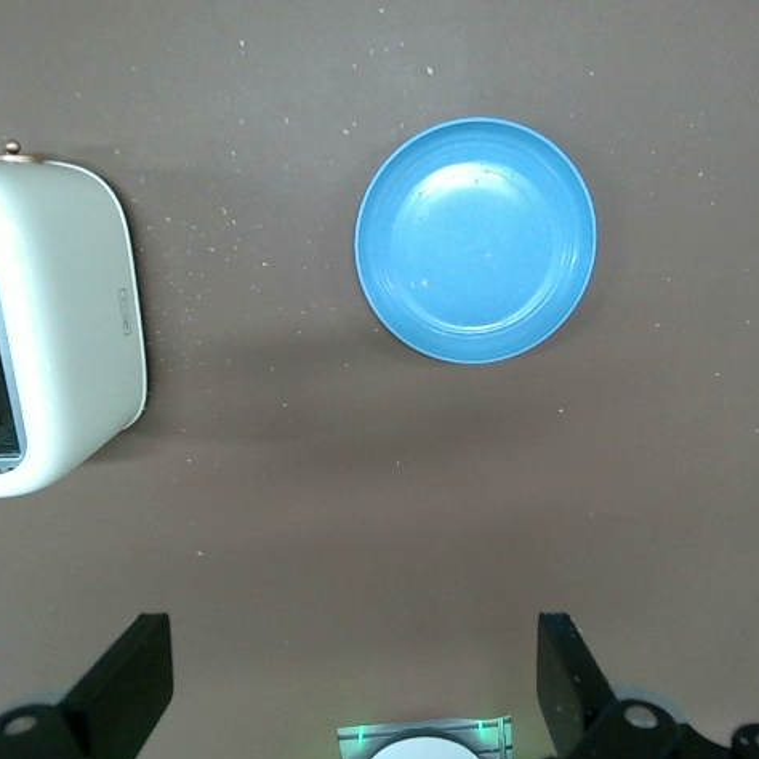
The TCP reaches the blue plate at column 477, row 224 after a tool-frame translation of 0.078 m to the right, 0.170 m up and 0.374 m forward.
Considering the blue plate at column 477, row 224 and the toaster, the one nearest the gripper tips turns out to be the toaster.
